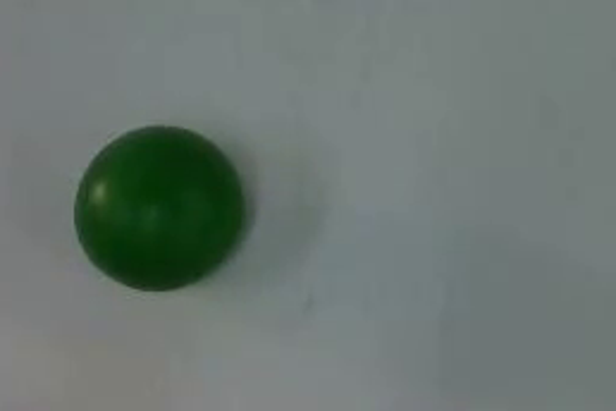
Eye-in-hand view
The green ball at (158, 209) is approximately 4 centimeters in width.
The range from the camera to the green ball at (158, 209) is 38 centimeters.
